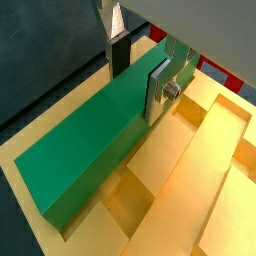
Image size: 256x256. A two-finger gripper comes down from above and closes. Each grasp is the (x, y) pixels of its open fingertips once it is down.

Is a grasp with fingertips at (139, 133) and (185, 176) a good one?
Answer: Yes

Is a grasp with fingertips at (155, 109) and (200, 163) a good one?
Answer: Yes

